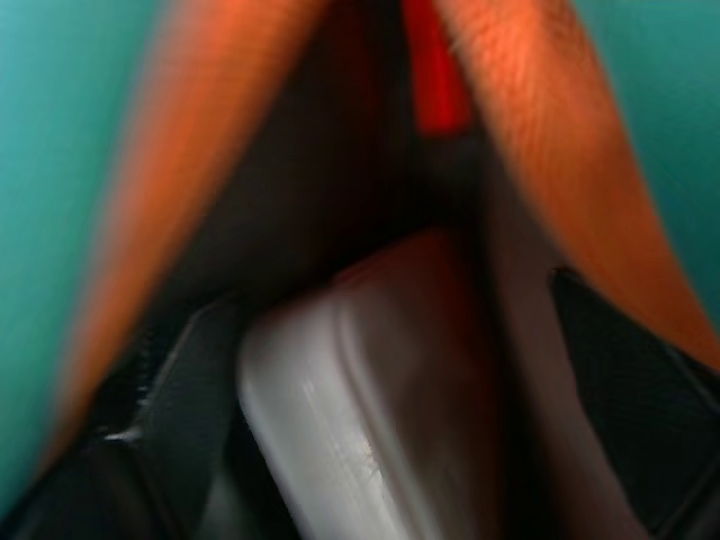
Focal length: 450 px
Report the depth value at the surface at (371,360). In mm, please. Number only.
91

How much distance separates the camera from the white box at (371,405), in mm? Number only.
89

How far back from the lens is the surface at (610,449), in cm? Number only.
7.6

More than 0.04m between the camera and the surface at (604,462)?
Yes.

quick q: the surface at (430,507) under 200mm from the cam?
Yes.

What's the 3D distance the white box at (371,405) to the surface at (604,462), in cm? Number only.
5.1

